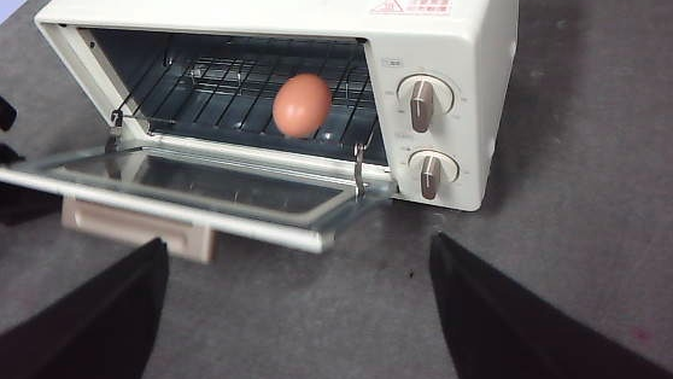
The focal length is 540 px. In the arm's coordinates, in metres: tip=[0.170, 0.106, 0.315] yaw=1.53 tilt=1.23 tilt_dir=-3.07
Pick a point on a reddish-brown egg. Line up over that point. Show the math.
Reddish-brown egg: at (300, 104)
Going straight down, the gripper lands: below the picture
Offset right in the picture ≈ -0.046 m
Offset up in the picture ≈ 0.249 m
Picture right, in the arm's axes = (cos(yaw), sin(yaw)) = (cos(1.53), sin(1.53)) = (0.041, 0.999)
Picture up, in the arm's axes = (-sin(yaw), cos(yaw)) = (-0.999, 0.041)
Move = offset right × picture right + offset up × picture up = -0.046 × (0.041, 0.999) + 0.249 × (-0.999, 0.041) = (-0.251, -0.036) m
Goal = tip + move = (0.170, 0.106) + (-0.251, -0.036) = (-0.081, 0.070) m
Length of the move = √((-0.251)² + (-0.036)²) = 0.254 m
Already lined up (within 0.02 m)? 0.254 ≥ 0.02, so no
